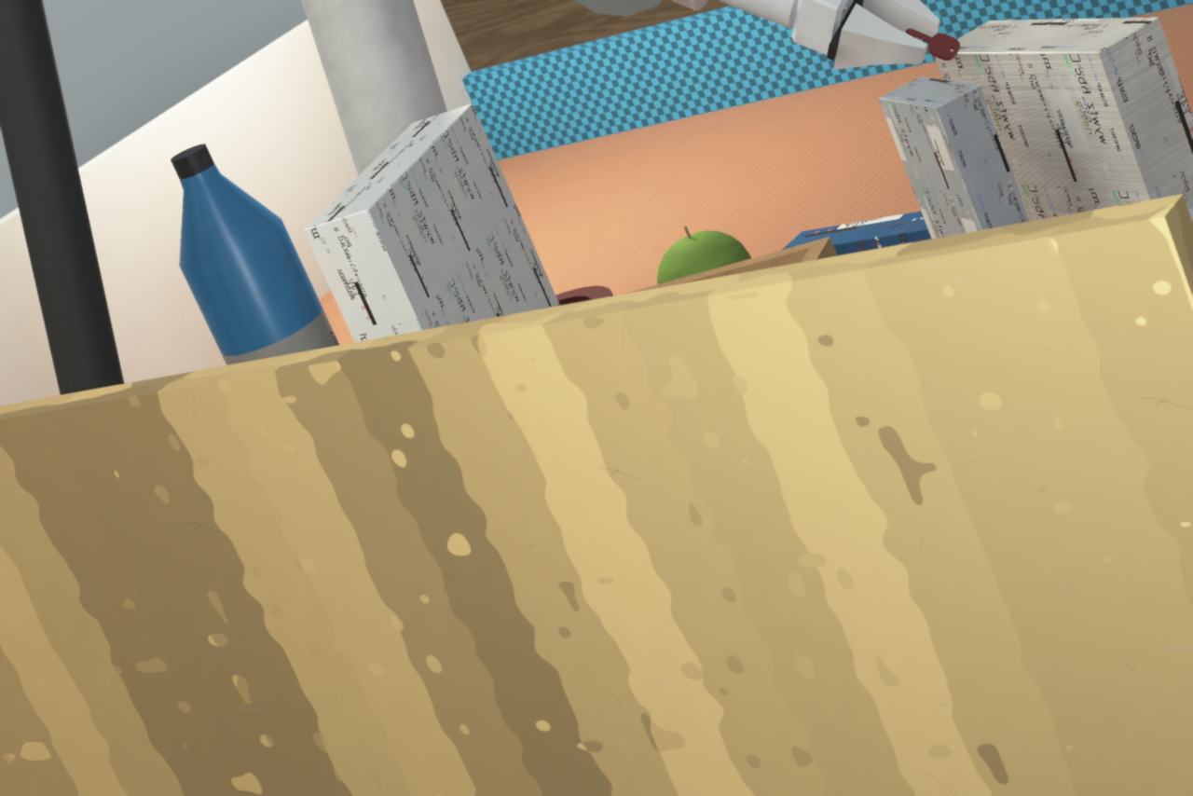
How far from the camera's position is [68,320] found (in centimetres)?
198.7

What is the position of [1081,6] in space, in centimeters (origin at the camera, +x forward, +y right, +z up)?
(261.9, 46.4, 37.5)

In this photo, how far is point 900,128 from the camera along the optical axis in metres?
1.95

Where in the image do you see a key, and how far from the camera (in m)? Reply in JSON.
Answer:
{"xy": [939, 44], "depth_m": 1.987}

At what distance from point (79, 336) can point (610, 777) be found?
79.7 centimetres

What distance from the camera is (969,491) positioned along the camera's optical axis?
1134 mm

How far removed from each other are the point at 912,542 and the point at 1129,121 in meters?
0.83

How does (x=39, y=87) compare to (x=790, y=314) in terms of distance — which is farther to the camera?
(x=39, y=87)

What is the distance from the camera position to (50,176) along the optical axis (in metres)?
1.95

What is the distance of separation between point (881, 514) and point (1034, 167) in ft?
3.00

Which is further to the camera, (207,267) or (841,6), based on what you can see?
(207,267)

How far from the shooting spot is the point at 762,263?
1946 mm

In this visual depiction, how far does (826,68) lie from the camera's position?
2.80 meters

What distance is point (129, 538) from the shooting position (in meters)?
1.43

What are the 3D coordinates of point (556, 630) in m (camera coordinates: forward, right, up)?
(1.301, -0.019, -0.111)

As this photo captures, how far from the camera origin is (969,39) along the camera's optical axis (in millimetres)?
2058

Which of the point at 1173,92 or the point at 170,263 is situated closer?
the point at 1173,92

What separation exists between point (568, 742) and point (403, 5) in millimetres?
856
